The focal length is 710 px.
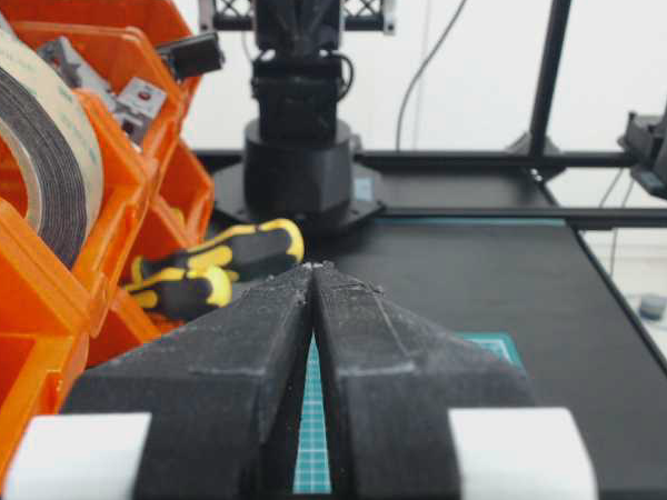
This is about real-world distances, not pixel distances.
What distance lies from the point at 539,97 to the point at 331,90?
32.5 centimetres

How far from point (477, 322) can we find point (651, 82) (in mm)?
2085

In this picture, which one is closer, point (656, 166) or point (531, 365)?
point (531, 365)

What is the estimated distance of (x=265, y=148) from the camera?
749mm

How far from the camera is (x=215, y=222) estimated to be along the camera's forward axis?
0.78m

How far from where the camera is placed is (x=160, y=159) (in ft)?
1.17

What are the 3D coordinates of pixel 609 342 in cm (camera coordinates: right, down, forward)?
(4.1, 1.4, 10.6)

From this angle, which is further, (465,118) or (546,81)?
(465,118)

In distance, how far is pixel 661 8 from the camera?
187.2 cm

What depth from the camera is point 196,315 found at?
37.5cm

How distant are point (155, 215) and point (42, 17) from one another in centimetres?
16.0

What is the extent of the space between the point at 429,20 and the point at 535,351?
183.4cm

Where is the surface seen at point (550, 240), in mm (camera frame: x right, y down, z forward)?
(240, -10, 783)

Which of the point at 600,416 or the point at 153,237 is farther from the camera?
the point at 153,237

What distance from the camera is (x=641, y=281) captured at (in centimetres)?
205.9

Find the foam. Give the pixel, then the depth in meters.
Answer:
[46, 143], 0.234 meters

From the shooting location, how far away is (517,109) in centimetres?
196.1

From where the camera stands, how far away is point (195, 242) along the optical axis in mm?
465
